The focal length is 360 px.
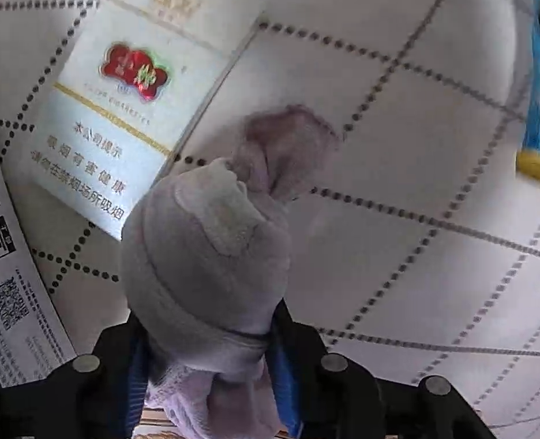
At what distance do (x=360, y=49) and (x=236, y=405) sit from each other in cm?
12.4

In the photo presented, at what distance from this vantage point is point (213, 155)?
4.64 inches

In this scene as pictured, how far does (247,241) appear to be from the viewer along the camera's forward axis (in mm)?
89

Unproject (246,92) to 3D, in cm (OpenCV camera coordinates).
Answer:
(-0.7, -4.2, 11.3)

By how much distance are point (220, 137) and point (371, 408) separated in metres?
0.093

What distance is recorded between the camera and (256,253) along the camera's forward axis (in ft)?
0.294

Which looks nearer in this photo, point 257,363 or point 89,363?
point 89,363

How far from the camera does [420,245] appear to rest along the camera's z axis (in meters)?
0.130

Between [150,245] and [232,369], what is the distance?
42mm

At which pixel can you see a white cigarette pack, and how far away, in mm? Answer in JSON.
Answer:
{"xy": [134, 88], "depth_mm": 111}

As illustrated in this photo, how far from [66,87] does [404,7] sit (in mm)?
130

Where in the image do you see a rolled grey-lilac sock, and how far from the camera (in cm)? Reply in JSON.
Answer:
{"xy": [216, 249], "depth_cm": 8.8}

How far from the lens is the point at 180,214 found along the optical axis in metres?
0.089

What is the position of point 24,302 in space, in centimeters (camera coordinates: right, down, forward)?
(-9.2, 3.4, 10.9)

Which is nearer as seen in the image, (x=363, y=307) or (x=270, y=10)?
(x=270, y=10)

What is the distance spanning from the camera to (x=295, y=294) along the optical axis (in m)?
0.133

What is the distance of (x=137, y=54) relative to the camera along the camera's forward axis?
0.353ft

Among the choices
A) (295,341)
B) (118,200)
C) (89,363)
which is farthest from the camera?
(118,200)

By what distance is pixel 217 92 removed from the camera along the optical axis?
11.3 cm
